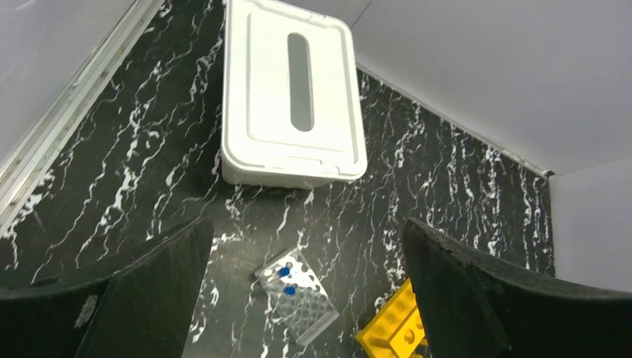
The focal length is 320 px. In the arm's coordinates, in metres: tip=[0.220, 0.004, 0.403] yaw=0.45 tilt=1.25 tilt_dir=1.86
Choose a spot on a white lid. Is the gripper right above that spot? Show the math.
White lid: at (286, 41)
Going straight down, the gripper lands at: (196, 272)
Error right in the picture ≈ 0.073 m
Error up in the picture ≈ 0.329 m
Picture right, in the arm's axes = (cos(yaw), sin(yaw)) = (cos(0.45), sin(0.45)) = (0.900, 0.435)
Picture up, in the arm's axes = (-sin(yaw), cos(yaw)) = (-0.435, 0.900)
Move = error right · picture right + error up · picture up = 0.073 · (0.900, 0.435) + 0.329 · (-0.435, 0.900) = (-0.077, 0.328) m
New position = tip + move = (0.220, 0.004) + (-0.077, 0.328) = (0.143, 0.332) m
Length of the move = √((-0.077)² + 0.328²) = 0.337 m
Lined up (within 0.02 m)? 0.337 ≥ 0.02, so no
